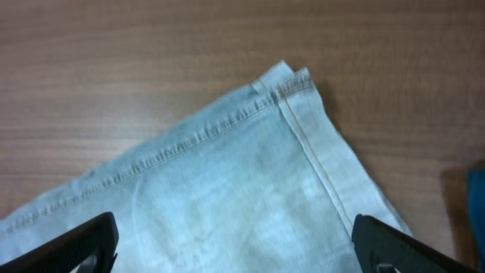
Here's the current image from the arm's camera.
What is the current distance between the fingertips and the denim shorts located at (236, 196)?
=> roughly 12.3 cm
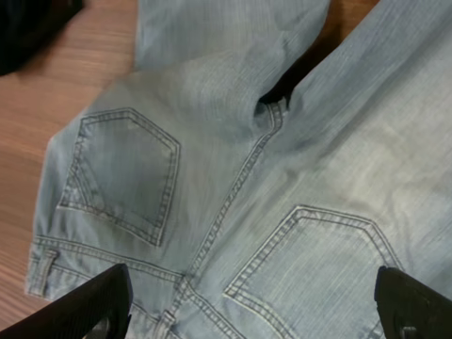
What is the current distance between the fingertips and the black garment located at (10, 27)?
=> roughly 44.5 cm
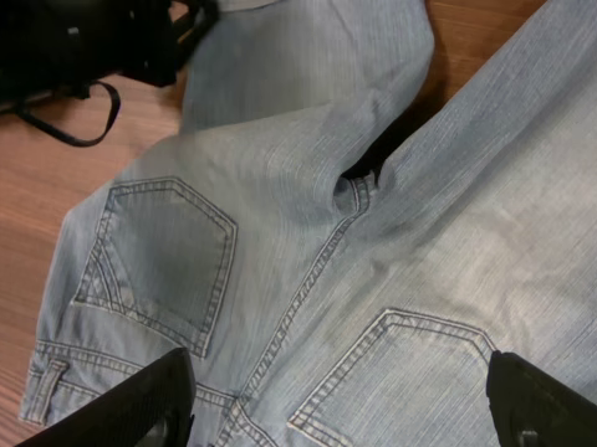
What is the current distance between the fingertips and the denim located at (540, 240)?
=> roughly 23.4 cm
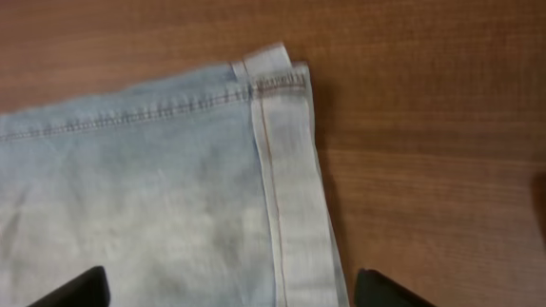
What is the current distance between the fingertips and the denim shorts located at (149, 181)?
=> roughly 14.6 cm
